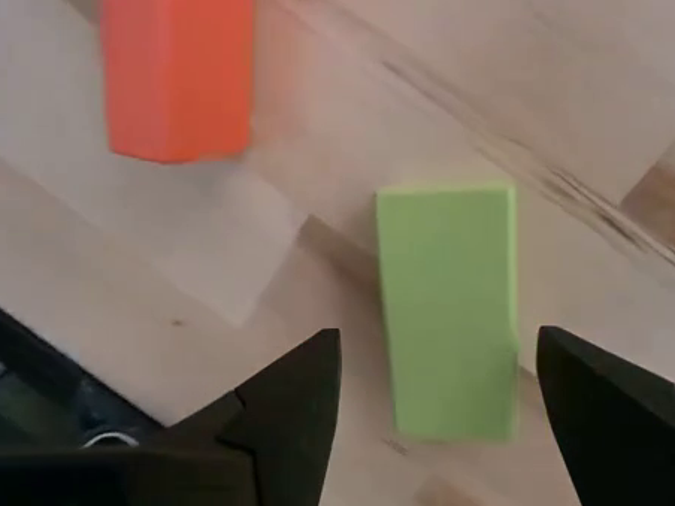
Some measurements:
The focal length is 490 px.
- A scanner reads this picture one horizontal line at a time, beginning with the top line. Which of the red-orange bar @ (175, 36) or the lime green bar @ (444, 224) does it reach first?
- The red-orange bar.
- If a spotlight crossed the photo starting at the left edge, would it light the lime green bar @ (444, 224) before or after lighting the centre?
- After.
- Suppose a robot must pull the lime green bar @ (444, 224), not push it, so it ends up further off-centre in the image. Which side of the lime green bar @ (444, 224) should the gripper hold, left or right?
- Right.
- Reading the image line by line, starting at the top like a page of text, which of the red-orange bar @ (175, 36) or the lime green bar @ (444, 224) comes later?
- The lime green bar.
